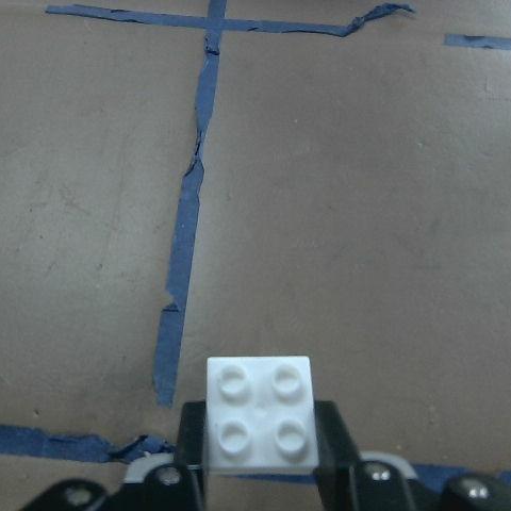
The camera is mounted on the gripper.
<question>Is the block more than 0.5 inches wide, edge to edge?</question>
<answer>yes</answer>
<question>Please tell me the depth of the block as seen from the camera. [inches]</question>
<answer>The block appears at a camera distance of 5.8 inches.</answer>
